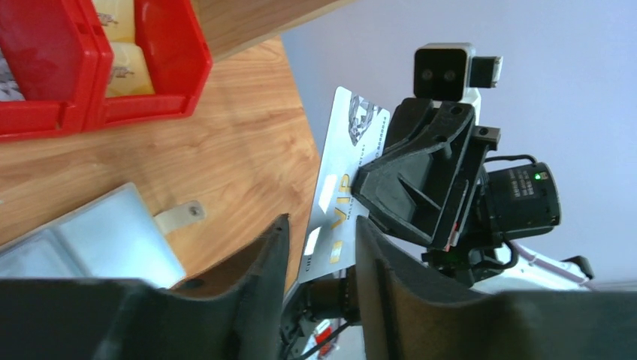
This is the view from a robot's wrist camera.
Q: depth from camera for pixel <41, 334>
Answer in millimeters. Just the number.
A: 30
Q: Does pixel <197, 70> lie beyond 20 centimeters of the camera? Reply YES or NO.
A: YES
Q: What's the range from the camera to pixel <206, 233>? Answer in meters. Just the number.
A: 0.372
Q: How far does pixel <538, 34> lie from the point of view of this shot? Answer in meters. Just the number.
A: 0.581
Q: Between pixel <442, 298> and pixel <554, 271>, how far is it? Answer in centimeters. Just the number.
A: 42.7
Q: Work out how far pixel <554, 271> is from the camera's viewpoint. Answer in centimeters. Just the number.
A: 39.1
